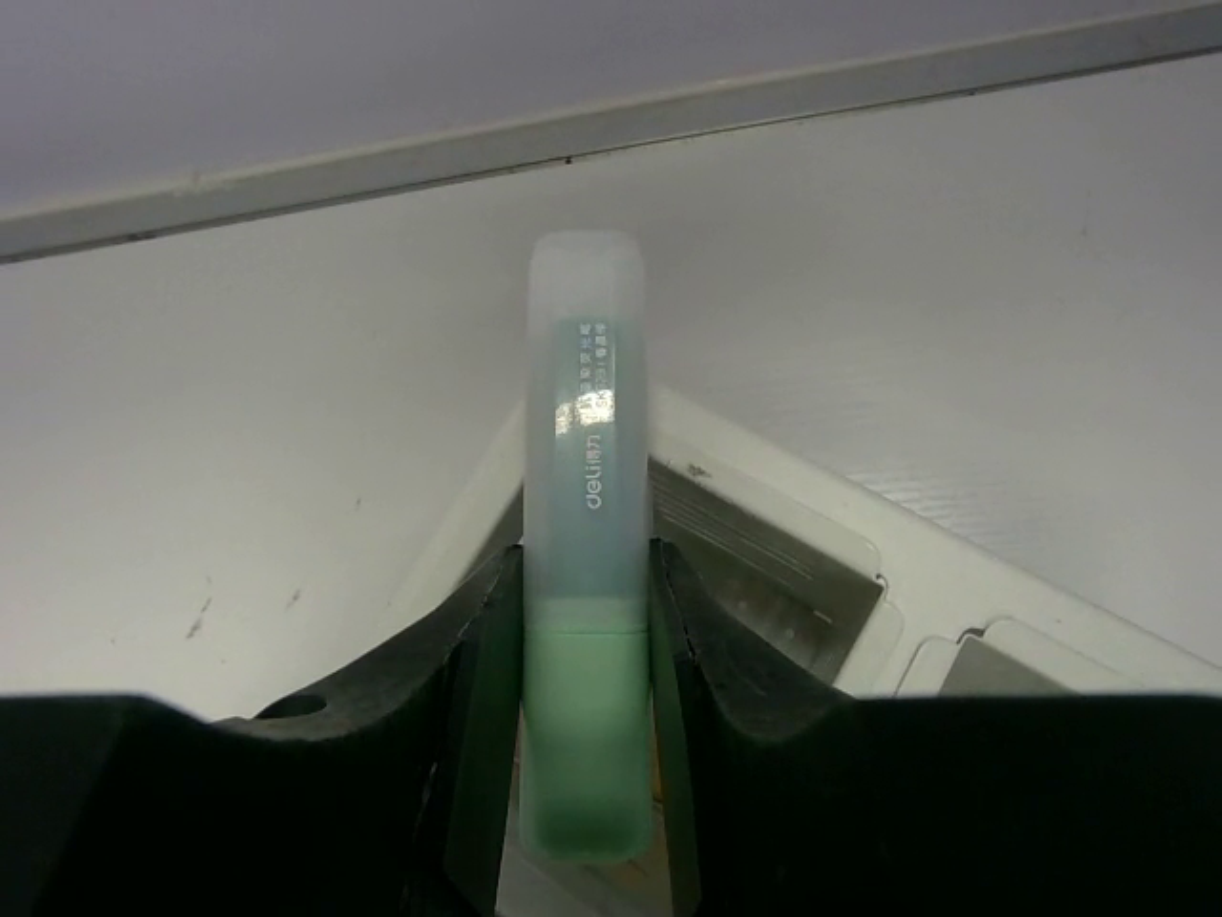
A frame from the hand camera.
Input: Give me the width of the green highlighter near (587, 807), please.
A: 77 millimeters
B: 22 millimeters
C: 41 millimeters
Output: B: 22 millimeters
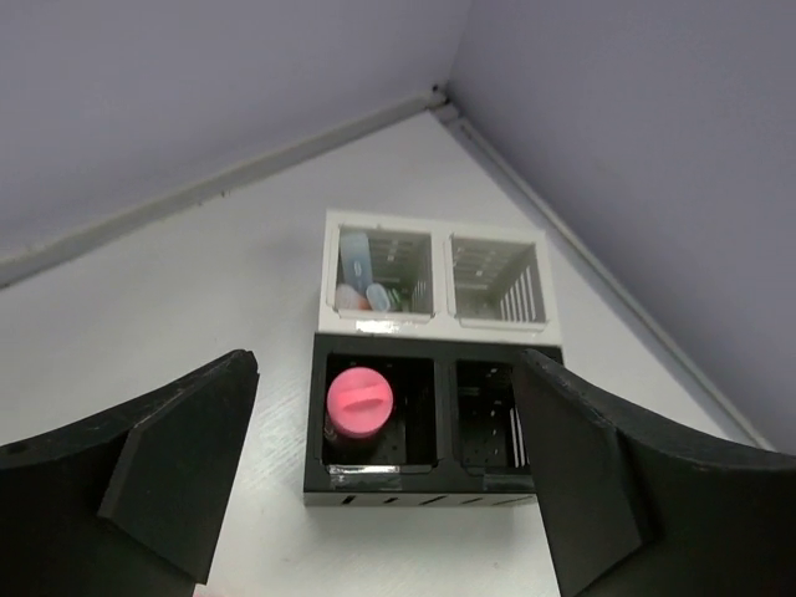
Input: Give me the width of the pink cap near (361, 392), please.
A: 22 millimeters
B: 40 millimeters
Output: B: 40 millimeters
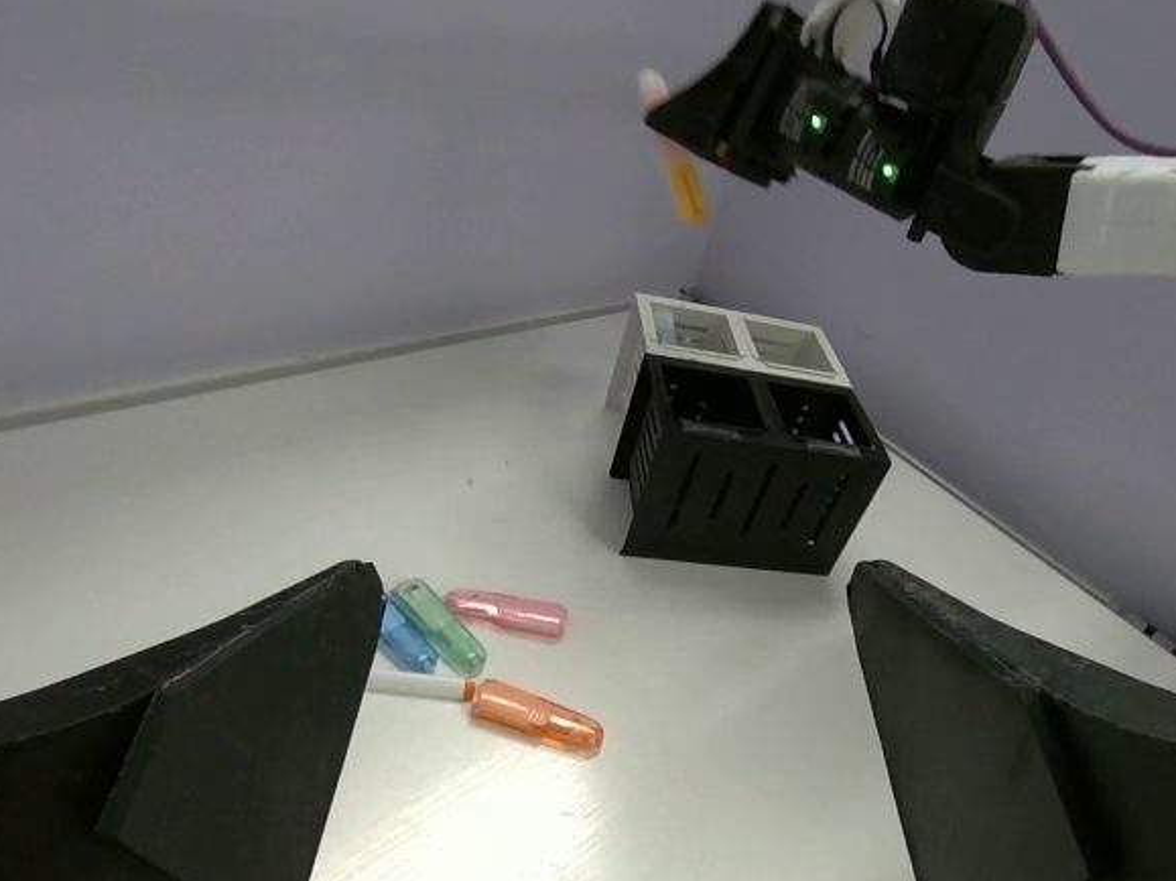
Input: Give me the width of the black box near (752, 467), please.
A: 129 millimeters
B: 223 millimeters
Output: B: 223 millimeters
